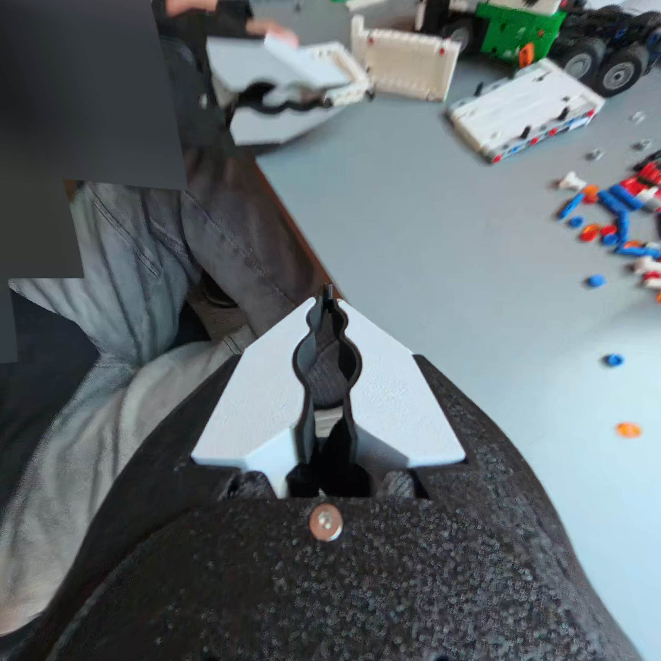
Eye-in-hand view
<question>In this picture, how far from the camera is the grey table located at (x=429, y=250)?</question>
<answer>From the viewpoint of this photo, the grey table located at (x=429, y=250) is 8.2 in away.</answer>
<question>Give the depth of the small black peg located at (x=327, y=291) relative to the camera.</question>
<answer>The small black peg located at (x=327, y=291) has a depth from the camera of 5.7 in.</answer>
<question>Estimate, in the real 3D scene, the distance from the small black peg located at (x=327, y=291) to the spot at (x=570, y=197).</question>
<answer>The distance separating the small black peg located at (x=327, y=291) and the spot at (x=570, y=197) is roughly 8.4 in.</answer>
